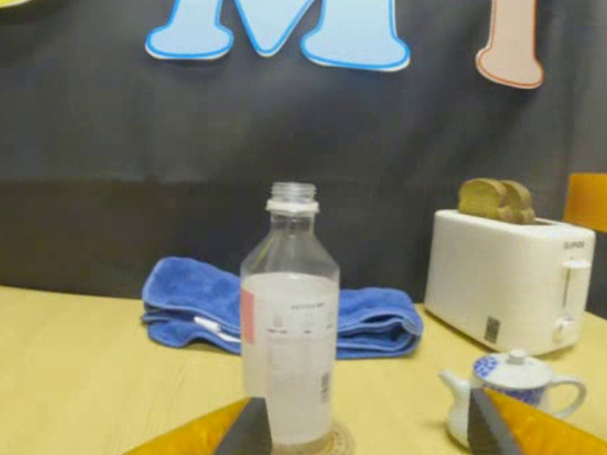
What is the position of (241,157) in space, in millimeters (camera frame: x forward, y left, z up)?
(571, 86, 106)

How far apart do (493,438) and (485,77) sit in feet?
2.138

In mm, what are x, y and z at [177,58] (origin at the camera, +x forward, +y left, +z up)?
(537, 181, 262)

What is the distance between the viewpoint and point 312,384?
0.262 m

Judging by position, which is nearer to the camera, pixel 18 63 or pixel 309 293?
pixel 309 293

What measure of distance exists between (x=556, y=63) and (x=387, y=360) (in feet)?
2.083

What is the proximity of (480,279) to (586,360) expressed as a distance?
0.613 feet

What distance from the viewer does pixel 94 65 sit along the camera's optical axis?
0.522m

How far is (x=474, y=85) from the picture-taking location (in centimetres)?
60.1

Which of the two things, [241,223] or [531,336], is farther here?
[241,223]

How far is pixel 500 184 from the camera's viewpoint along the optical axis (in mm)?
508

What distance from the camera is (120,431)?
0.288 meters

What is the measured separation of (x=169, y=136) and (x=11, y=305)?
359mm

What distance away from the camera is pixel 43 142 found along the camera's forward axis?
52.8cm

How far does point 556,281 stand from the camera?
1.409 feet

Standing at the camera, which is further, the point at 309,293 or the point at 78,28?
the point at 78,28

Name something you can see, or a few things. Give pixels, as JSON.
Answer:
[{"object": "water bottle", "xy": [289, 316]}]

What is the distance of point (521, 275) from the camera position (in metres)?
0.439
